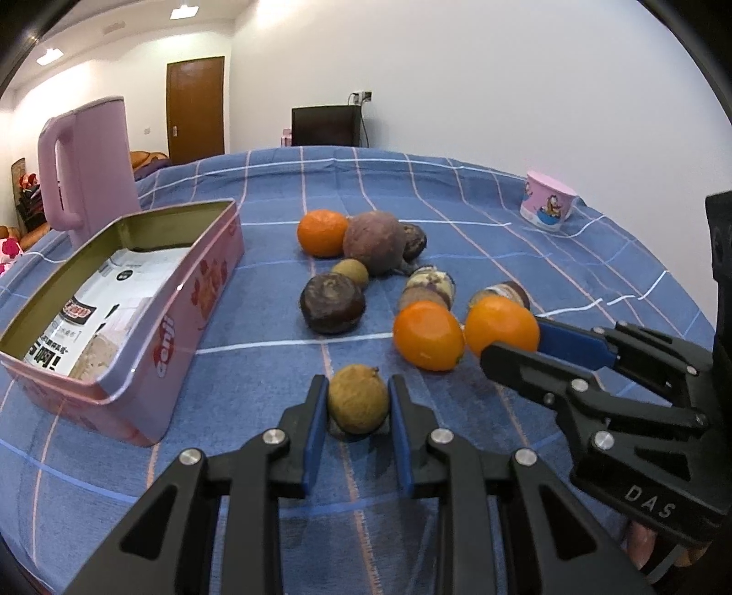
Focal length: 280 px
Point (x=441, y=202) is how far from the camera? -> Looks like 15.8 inches.
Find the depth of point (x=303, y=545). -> It's 2.9 inches away.
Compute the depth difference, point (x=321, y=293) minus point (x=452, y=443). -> Estimated 3.4 inches.
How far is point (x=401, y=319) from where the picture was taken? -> Around 5.6 inches.
